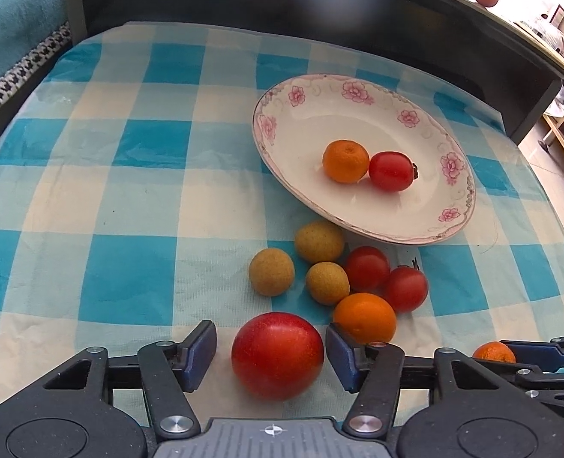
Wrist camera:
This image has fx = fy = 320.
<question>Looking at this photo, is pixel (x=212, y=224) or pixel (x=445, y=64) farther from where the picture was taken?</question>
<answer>pixel (x=445, y=64)</answer>
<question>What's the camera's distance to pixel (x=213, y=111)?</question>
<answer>approx. 0.263m</answer>
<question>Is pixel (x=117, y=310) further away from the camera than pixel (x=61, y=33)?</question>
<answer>no</answer>
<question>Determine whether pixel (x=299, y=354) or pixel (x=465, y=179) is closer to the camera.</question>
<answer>pixel (x=299, y=354)</answer>
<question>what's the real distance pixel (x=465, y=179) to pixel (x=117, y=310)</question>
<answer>approx. 0.270m</answer>
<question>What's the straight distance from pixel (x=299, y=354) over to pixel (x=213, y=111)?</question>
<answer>approx. 0.220m</answer>
